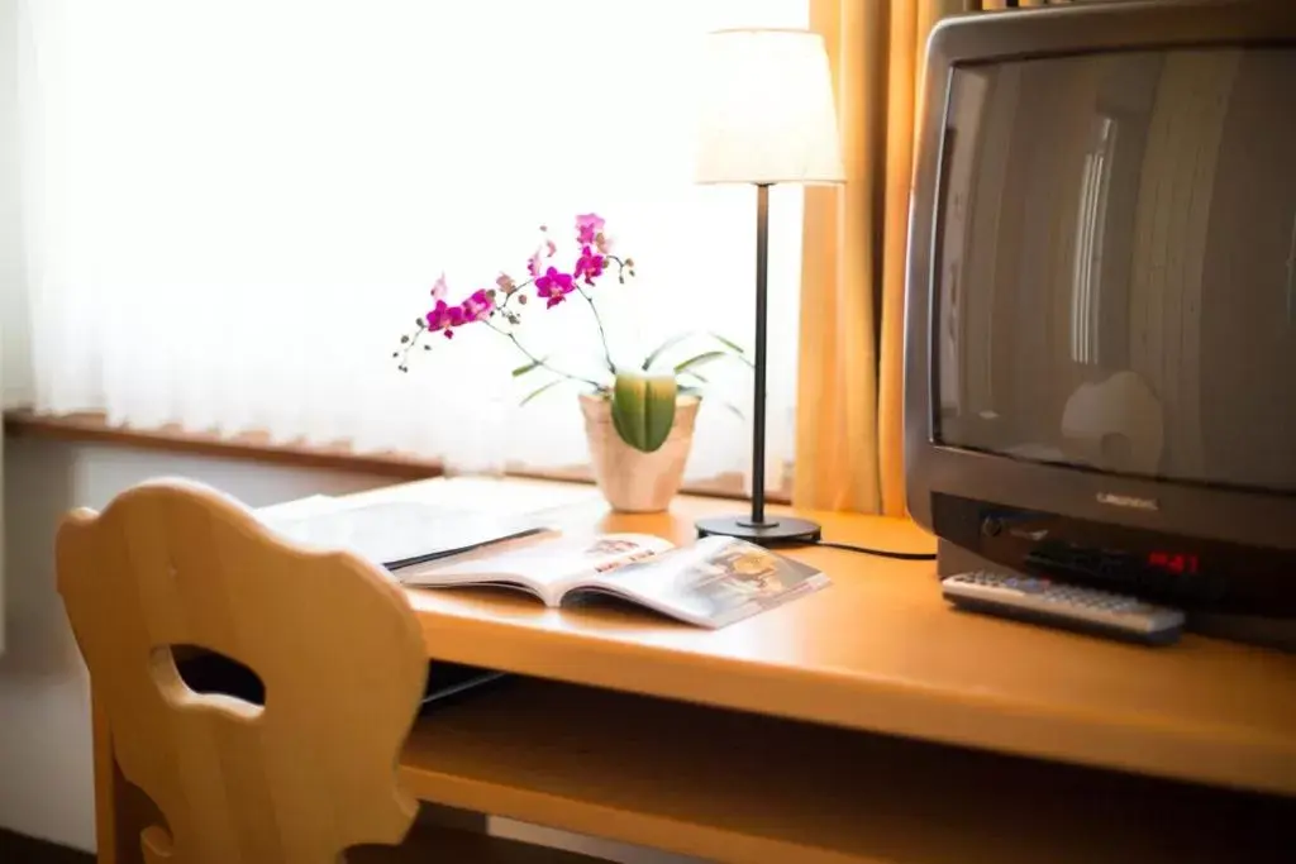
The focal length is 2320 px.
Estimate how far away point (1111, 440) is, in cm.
201.2
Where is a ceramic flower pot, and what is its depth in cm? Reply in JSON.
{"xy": [635, 466], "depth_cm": 246.0}
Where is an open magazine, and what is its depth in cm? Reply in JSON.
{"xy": [633, 573], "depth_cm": 210.9}
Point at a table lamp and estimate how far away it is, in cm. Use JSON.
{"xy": [761, 154], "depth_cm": 226.9}
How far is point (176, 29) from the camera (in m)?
3.021
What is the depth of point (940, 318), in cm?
213.4
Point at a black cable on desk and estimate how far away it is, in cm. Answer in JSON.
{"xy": [878, 552], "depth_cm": 228.4}
